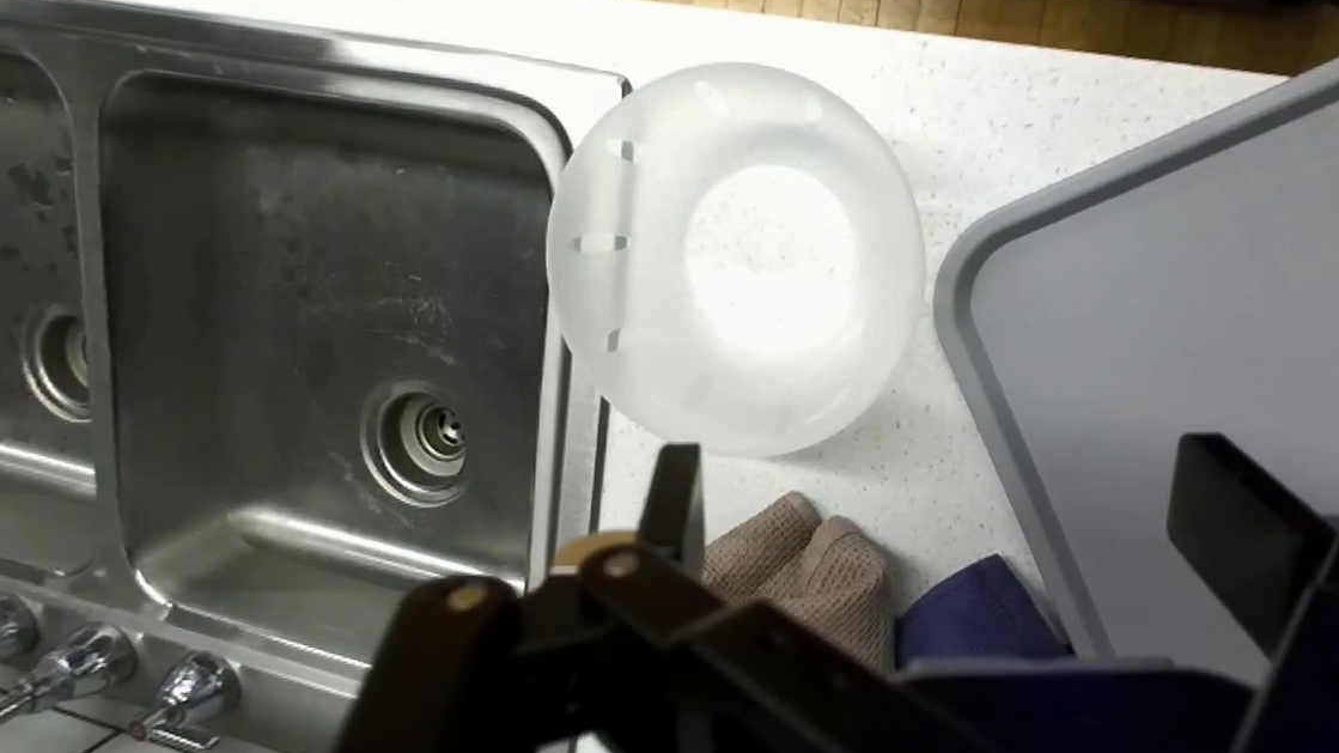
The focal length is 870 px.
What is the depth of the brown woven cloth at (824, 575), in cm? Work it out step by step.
Physical span ≈ 10.7 cm
Edges: (729, 531), (891, 606)
Span in the image = √((891 − 729)² + (606 − 531)²) = 179 px
Distance = focal length × physical span ÷ span in the image = 870 × 10.7 ÷ 179 = 52.0 cm
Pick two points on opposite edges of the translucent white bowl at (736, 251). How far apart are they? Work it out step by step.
Physical span ≈ 20.0 cm
Edges: (551, 210), (920, 305)
Span in the image = √((920 − 551)² + (305 − 210)²) = 381 px
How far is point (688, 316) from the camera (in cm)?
54.2
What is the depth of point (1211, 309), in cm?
47.3
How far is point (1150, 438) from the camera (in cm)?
49.5
